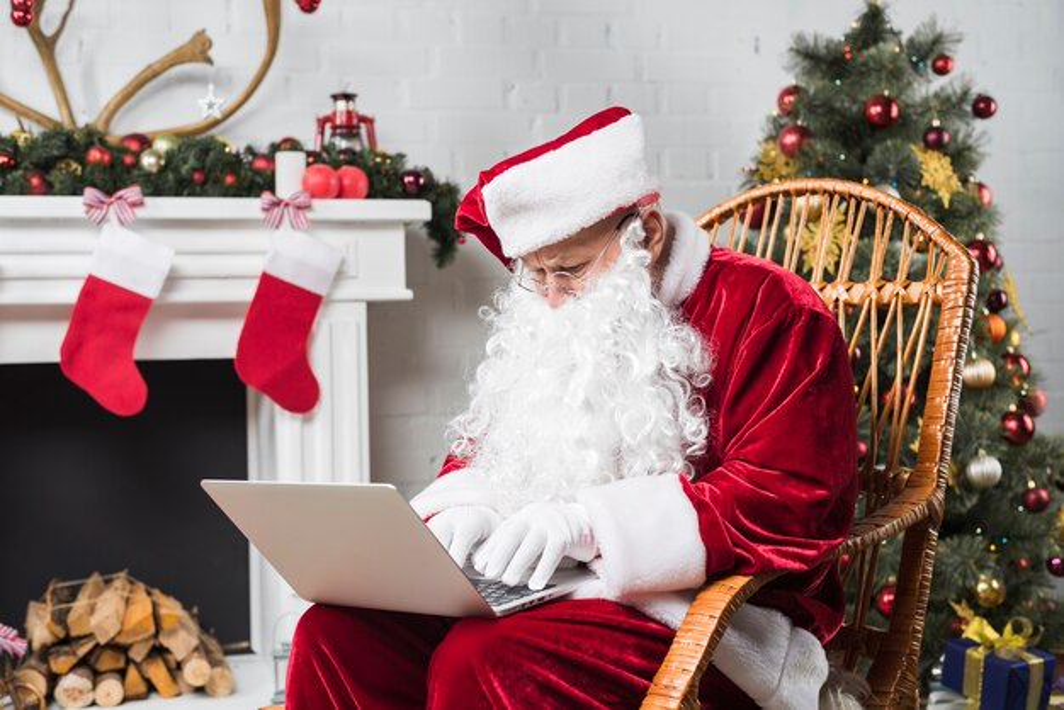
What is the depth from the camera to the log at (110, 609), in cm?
277.1
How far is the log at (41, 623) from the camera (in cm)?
277.0
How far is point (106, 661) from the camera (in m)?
2.787
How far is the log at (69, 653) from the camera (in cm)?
275.2
